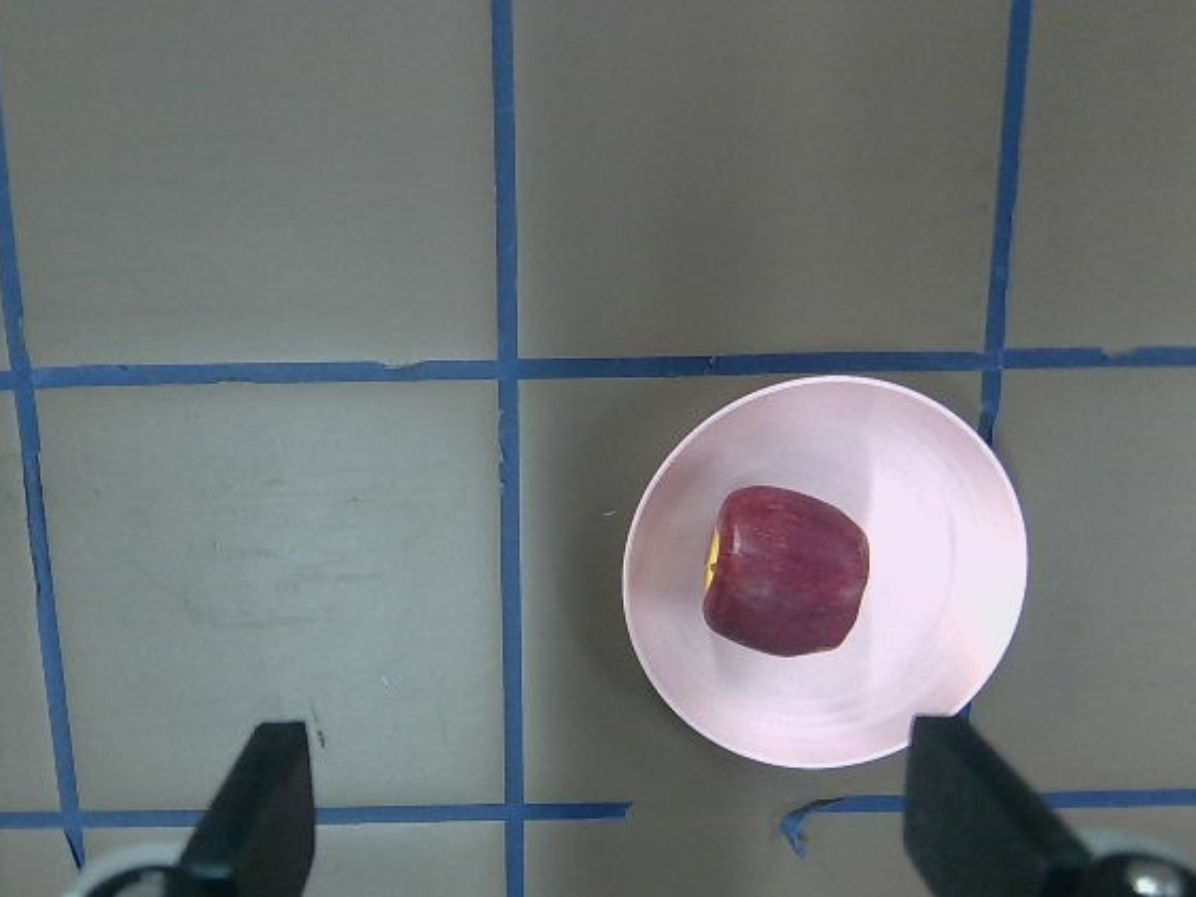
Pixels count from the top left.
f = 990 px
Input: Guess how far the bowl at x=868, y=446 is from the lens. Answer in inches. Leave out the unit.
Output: 19
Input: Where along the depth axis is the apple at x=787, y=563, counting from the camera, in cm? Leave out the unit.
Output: 43
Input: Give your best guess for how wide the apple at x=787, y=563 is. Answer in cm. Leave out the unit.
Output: 7
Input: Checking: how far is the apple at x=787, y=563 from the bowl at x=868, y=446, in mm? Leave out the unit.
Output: 98
